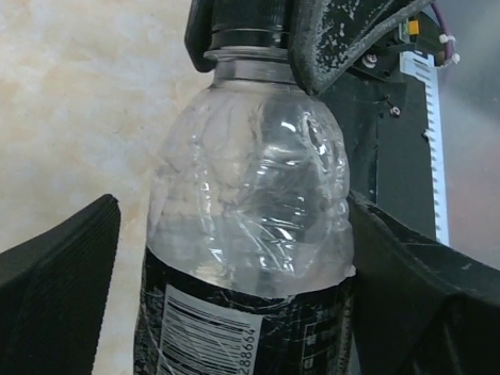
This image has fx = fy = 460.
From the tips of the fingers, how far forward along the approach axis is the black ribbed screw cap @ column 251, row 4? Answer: 16 mm or so.
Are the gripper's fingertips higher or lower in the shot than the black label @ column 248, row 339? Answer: In the shot, the gripper's fingertips appear higher than the black label @ column 248, row 339.
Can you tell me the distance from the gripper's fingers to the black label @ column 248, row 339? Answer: About 58 mm straight-line.
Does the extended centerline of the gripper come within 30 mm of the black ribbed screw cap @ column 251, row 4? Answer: No
